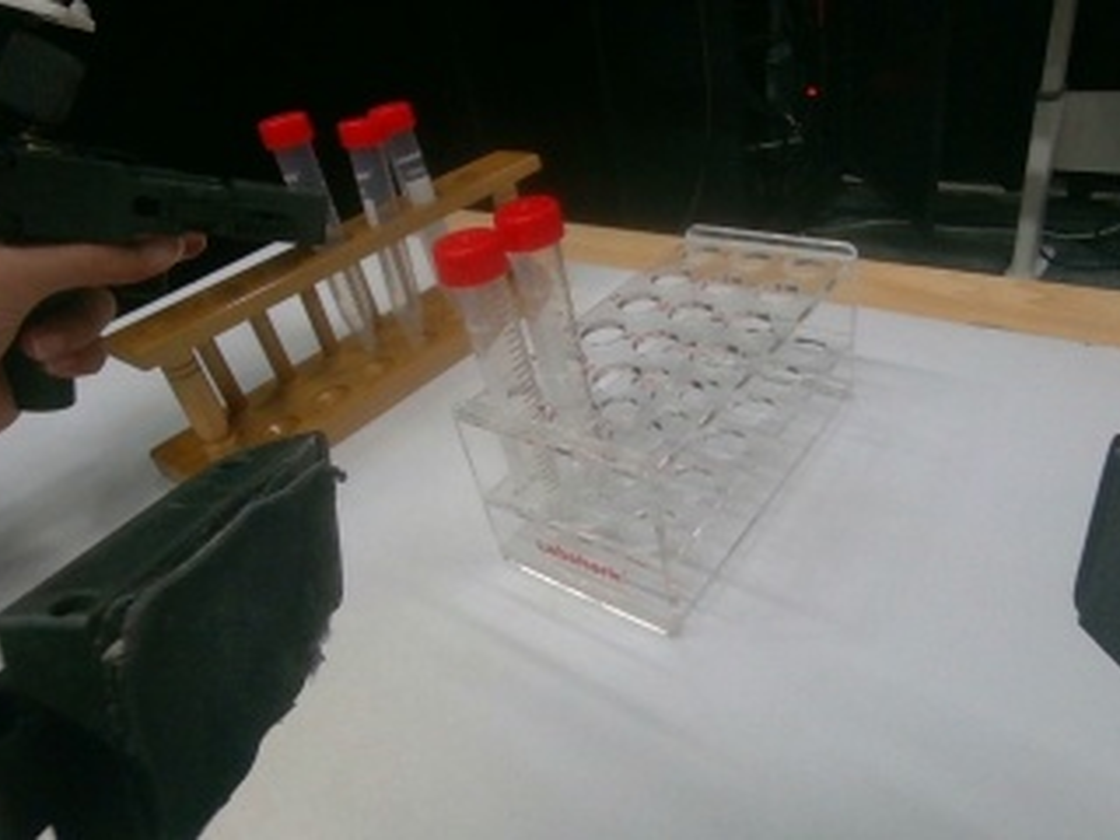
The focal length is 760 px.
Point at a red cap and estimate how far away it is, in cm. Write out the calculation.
Location: (467, 250)
Edge pixels: (435, 257), (505, 257)
Size in pixels = 505 − 435 = 70 px
Actual size ≈ 2.0 cm
Depth = focal length × actual size ÷ size in pixels = 760 × 2.0 ÷ 70 = 21.7 cm
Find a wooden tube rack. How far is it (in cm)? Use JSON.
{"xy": [334, 390], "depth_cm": 39.2}
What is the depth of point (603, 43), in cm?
150.0
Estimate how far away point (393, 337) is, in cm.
43.2
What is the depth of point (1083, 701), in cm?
21.3
